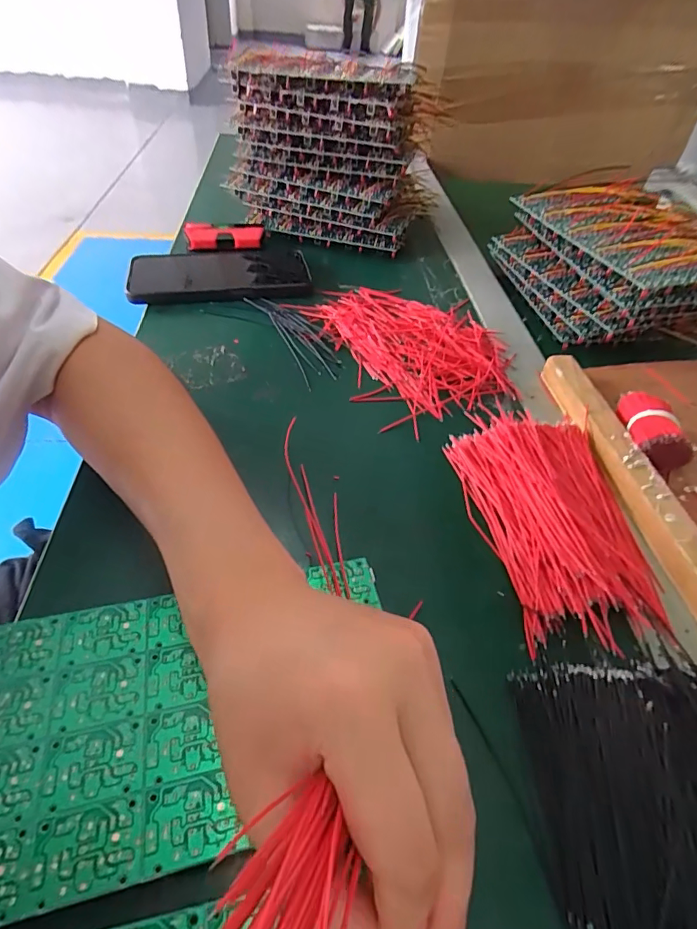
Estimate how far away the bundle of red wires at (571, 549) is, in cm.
27.8
